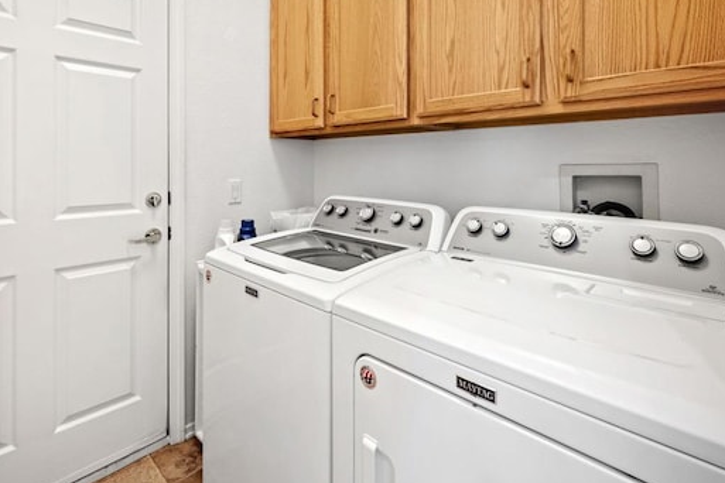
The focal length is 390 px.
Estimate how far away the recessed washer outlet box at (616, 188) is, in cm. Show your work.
Edge pixels: (558, 190), (659, 190)
Physical span ≈ 32.8 cm
Span in the image = 659 − 558 = 101 px
Distance = focal length × physical span ÷ span in the image = 390 × 32.8 ÷ 101 = 126.7 cm
